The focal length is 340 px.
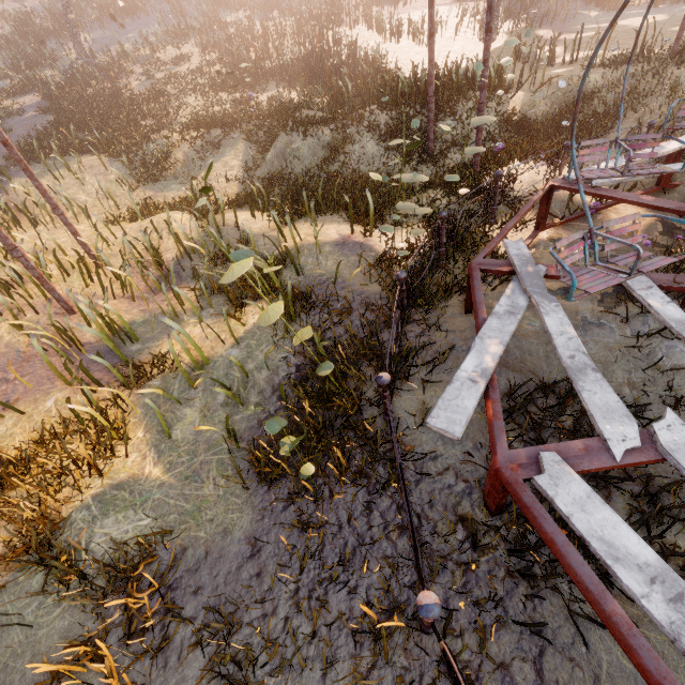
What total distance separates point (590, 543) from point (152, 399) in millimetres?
5830

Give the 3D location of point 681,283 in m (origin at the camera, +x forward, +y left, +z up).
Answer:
(4.03, -3.98, 0.70)

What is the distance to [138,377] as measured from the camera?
19.7 ft

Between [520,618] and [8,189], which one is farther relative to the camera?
[8,189]

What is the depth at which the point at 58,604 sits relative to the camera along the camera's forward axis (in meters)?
3.51

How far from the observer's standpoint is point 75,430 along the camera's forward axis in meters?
5.18

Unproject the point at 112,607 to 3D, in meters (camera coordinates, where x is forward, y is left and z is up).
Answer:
(3.40, 2.28, -2.63)

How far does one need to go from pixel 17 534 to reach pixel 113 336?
150 inches

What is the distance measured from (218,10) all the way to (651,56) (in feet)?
101

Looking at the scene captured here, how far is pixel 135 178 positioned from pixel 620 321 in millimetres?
15650

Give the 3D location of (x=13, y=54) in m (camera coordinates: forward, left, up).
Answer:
(24.23, 23.29, 20.41)

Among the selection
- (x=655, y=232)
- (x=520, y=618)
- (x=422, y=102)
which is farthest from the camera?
(x=422, y=102)

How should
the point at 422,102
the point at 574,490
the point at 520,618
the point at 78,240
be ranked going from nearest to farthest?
the point at 574,490, the point at 520,618, the point at 78,240, the point at 422,102

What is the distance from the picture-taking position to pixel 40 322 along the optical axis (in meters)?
6.96

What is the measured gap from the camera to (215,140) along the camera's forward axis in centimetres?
1390

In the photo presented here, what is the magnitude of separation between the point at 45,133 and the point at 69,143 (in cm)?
183

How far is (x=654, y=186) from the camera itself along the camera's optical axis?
7.58 meters

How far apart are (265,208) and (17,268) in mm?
6493

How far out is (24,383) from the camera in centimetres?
620

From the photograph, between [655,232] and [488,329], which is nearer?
[488,329]

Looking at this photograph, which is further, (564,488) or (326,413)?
(326,413)

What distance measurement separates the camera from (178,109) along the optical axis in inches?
651

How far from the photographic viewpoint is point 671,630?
201 cm
